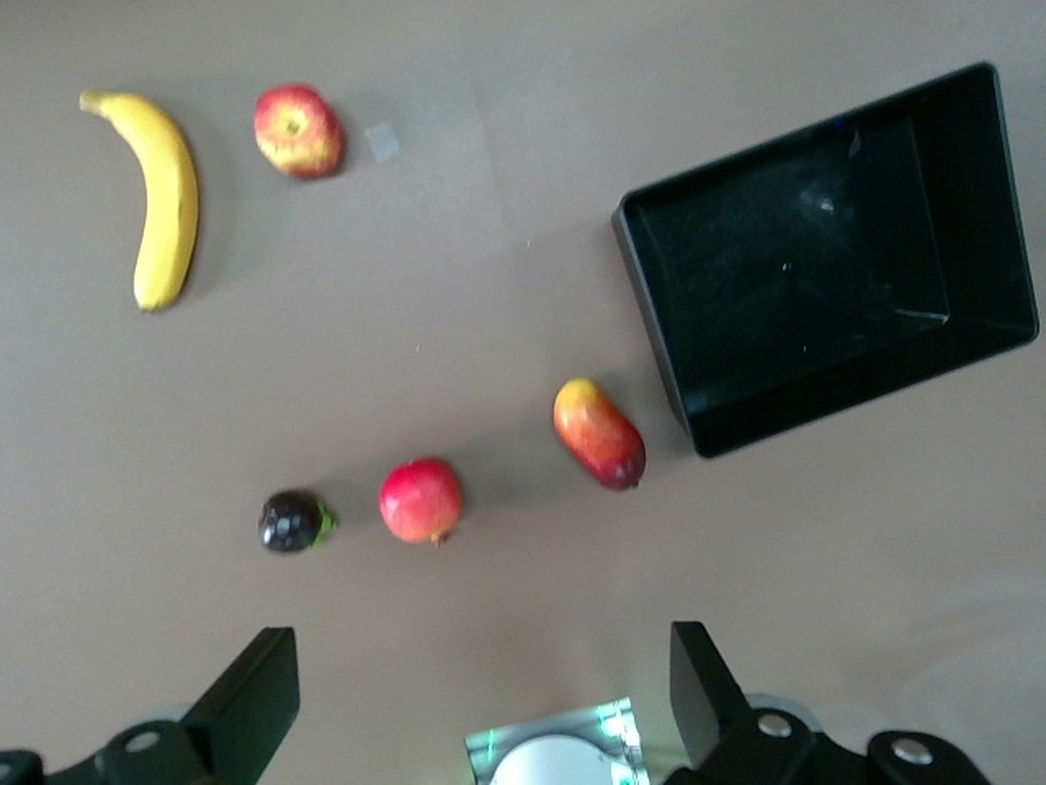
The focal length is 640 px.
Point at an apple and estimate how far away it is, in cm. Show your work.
Pixel: (299, 131)
Edge pixels: (299, 84), (299, 179)
Size in the image = 179 - 84 = 95 px
Physical size: about 7.4 cm
Distance = focal length * physical size / size in the image = 640 * 7.4 / 95 = 49.9 cm
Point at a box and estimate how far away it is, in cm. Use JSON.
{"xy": [834, 264], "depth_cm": 62.3}
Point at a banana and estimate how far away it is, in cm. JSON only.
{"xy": [164, 198], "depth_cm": 55.0}
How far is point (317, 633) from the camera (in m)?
0.683
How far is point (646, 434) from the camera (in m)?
0.653
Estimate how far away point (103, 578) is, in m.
0.655
